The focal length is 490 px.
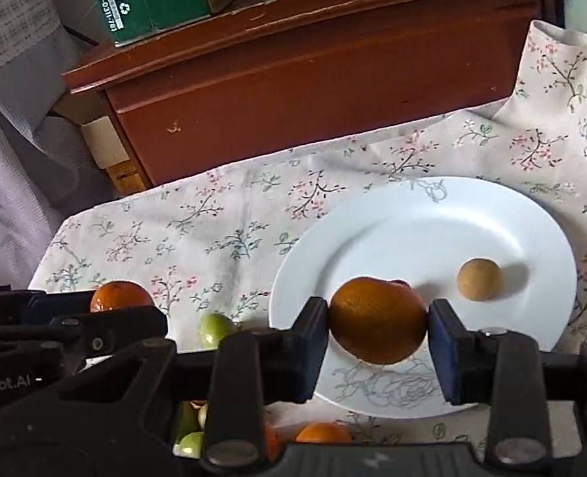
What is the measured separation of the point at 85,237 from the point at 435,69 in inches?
16.19

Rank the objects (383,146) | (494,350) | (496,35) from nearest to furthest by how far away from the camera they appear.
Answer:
(494,350) < (496,35) < (383,146)

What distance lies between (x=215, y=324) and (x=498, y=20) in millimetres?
341

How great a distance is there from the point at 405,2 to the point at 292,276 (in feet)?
0.801

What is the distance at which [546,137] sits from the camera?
378mm

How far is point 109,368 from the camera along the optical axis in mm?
85

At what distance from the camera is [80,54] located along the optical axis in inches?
28.95

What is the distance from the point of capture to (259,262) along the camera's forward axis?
399 millimetres

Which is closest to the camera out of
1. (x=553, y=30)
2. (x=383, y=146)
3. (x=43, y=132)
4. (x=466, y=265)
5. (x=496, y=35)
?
(x=466, y=265)

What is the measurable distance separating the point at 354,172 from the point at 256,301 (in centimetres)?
14.8

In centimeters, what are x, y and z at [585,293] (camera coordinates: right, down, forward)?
(18.2, 3.9, 26.8)

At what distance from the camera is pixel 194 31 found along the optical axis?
39.4 centimetres

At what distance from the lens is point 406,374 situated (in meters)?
0.272

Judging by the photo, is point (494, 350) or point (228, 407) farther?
point (494, 350)

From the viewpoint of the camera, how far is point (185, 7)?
384 mm

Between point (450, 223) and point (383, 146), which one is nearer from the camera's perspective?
point (450, 223)

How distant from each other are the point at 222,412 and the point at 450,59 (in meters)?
0.407

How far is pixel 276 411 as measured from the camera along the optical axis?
0.291 m

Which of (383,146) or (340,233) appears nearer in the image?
(340,233)

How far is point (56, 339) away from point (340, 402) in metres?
0.165

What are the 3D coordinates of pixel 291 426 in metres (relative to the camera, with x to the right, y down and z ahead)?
(-0.004, 0.113, 0.279)

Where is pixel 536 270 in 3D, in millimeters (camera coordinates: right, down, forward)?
(155, 23, 285)

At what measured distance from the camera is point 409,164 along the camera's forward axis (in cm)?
42.4
